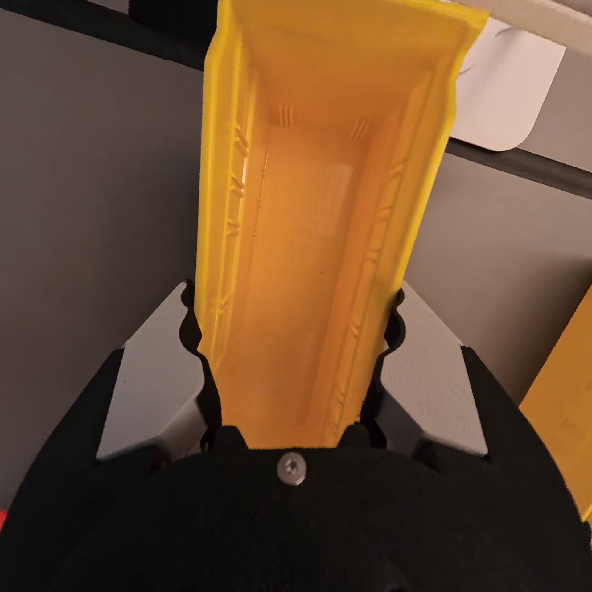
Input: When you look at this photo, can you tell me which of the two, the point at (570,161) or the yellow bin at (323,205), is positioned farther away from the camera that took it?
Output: point at (570,161)
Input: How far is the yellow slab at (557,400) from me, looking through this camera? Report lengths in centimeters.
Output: 27.3
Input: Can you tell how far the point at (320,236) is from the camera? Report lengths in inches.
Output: 8.0
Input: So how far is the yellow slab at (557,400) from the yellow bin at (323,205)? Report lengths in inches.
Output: 13.2
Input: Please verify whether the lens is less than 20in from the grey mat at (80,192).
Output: yes
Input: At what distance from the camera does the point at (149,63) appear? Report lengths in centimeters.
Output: 23.1
